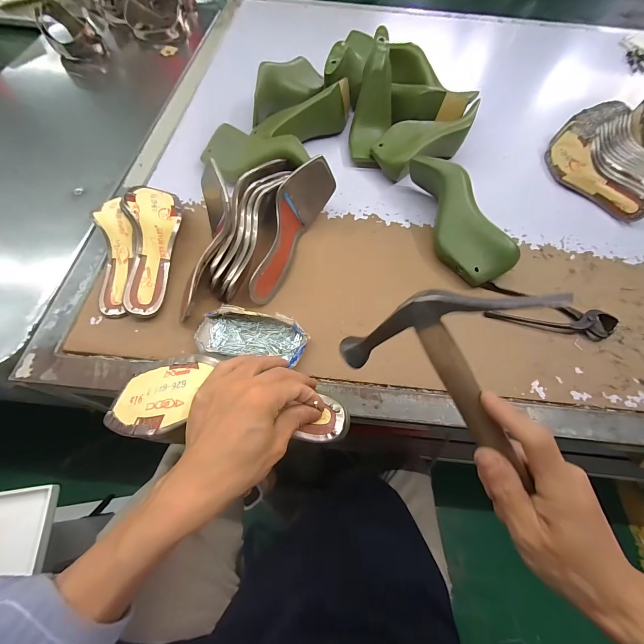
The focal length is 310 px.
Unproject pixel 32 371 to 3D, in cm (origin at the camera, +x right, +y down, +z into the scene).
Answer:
(-36.0, 6.2, 38.2)

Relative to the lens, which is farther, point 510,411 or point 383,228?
point 383,228

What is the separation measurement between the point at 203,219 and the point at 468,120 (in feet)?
1.566

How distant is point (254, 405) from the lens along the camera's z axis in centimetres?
23.6

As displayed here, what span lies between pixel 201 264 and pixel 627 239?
68.6 centimetres

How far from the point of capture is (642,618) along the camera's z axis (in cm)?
18.6

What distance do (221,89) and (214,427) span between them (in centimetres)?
79.8

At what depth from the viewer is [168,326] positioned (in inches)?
16.08

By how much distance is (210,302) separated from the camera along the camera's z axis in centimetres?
42.9

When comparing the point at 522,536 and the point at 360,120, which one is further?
the point at 360,120

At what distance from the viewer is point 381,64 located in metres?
0.529

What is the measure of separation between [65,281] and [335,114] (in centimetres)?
54.0

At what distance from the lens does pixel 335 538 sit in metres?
0.406

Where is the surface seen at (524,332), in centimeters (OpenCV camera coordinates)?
(27.5, 1.5, 41.8)

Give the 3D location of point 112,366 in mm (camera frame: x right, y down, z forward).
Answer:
(-261, 56, 383)

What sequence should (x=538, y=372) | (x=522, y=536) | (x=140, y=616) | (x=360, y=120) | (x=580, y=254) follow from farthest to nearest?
1. (x=360, y=120)
2. (x=580, y=254)
3. (x=538, y=372)
4. (x=140, y=616)
5. (x=522, y=536)

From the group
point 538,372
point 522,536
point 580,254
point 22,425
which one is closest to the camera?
point 522,536

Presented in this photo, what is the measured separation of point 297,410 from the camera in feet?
0.906

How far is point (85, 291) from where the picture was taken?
0.433 m

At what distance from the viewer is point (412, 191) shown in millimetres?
556

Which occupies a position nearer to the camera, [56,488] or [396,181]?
[56,488]

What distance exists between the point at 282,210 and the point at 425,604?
23.28 inches

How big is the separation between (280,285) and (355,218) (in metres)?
0.184
